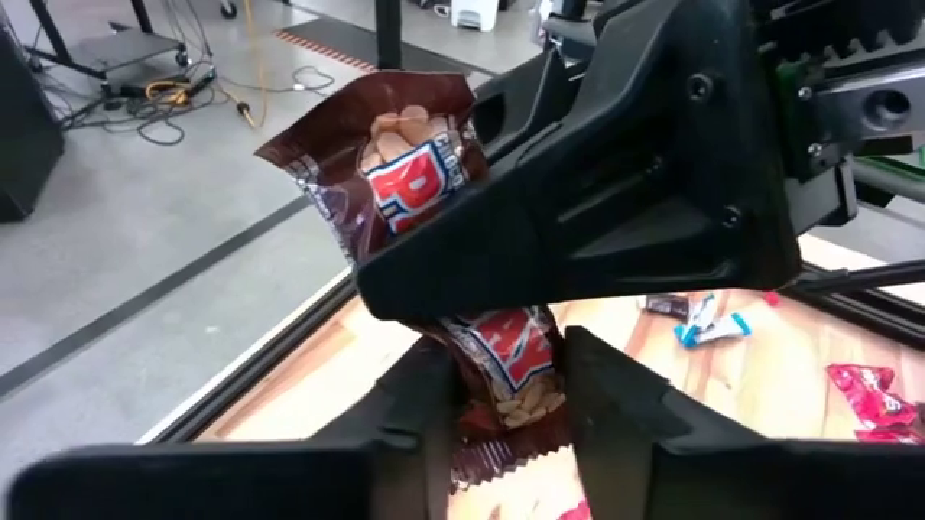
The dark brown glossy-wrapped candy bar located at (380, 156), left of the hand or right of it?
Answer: For the dark brown glossy-wrapped candy bar located at (380, 156), it's left.
